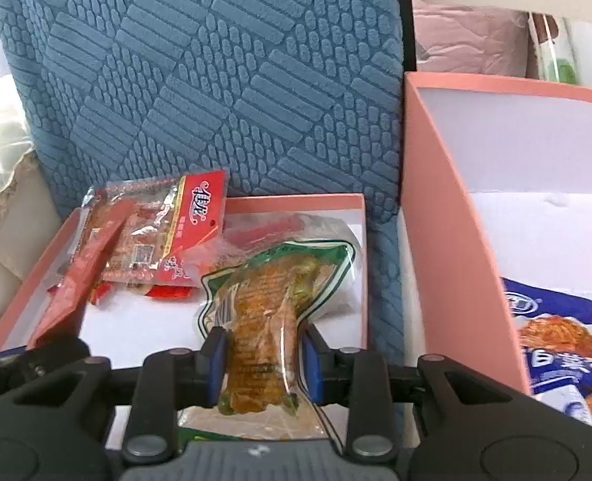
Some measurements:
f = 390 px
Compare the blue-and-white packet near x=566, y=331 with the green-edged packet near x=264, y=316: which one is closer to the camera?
green-edged packet

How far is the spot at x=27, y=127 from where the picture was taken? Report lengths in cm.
33.8

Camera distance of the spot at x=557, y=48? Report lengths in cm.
60.3

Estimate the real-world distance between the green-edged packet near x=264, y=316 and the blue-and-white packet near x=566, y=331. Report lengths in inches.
8.0

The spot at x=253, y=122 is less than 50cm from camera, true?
Yep

